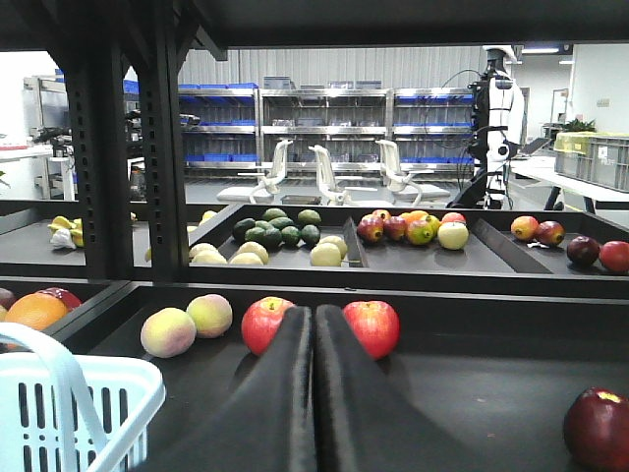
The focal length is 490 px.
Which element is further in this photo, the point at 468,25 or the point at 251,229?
the point at 251,229

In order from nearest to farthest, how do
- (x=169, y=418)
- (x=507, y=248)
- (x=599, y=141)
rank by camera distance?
(x=169, y=418) → (x=507, y=248) → (x=599, y=141)

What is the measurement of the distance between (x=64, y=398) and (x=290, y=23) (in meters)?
1.04

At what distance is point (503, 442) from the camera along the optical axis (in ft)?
1.86

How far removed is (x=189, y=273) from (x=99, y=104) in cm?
36.0

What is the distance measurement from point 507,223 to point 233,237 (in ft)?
2.90

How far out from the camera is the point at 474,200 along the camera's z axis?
2.47 m

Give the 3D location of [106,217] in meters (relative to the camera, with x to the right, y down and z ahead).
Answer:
(-0.391, -0.007, 0.935)

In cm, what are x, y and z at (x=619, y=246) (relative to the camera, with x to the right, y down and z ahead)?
(72.7, 5.8, 115.4)

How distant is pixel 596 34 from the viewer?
122.1 cm

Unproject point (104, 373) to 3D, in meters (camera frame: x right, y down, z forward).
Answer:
(-0.191, 0.140, 0.454)

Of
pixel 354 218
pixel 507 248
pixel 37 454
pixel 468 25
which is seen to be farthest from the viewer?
pixel 354 218

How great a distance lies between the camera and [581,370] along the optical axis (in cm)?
73.6

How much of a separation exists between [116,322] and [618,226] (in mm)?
1308

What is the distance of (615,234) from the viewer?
4.457ft

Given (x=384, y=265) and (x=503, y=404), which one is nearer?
(x=503, y=404)

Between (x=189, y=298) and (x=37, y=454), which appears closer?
(x=37, y=454)

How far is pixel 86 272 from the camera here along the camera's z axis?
3.097ft

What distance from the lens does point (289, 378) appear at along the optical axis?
3.27 inches

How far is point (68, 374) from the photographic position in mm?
297

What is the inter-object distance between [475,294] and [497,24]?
69.1 centimetres

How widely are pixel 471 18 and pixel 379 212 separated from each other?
62.3 centimetres

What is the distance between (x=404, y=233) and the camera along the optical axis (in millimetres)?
1453
